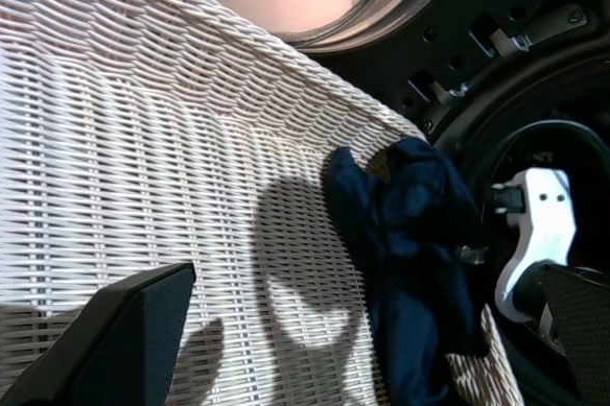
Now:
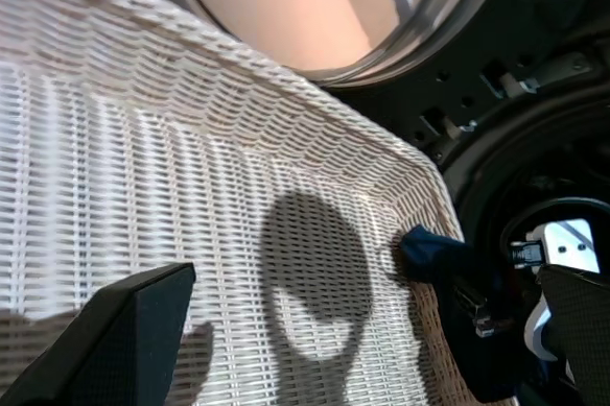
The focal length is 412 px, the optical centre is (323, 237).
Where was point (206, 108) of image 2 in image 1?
[175, 70]
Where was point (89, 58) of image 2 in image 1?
[38, 13]
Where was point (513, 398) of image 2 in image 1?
[507, 370]
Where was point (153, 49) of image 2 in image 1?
[109, 2]
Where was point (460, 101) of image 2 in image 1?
[448, 62]
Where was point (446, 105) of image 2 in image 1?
[434, 68]
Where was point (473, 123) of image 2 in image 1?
[464, 87]
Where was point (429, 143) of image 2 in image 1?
[418, 110]
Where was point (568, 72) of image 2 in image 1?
[563, 28]
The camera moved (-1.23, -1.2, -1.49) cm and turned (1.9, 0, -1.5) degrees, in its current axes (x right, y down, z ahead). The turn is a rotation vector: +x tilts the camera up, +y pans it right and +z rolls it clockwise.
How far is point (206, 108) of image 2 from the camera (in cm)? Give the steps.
Match in image 1: (175, 70)
Lens distortion: small
Corrected for the turn = (175, 70) rotated by (-1.9, 0, 1.5) degrees = (181, 82)
Shift in y = 82 − 108 = -26 px
Pixels from centre = 82 − 237 = -155 px
Depth = (focal length × move down − pixels from centre × move ahead) ÷ shift = (412 × (-1.2) − (-155) × (-1.49)) ÷ (-26) = (-494.4 − 230.95) ÷ (-26) = -725.35 ÷ (-26) = 27.9 cm
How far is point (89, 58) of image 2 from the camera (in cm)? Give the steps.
Match in image 1: (38, 13)
Lens distortion: too large to triangulate
Depth by eye ≈ 22.2 cm
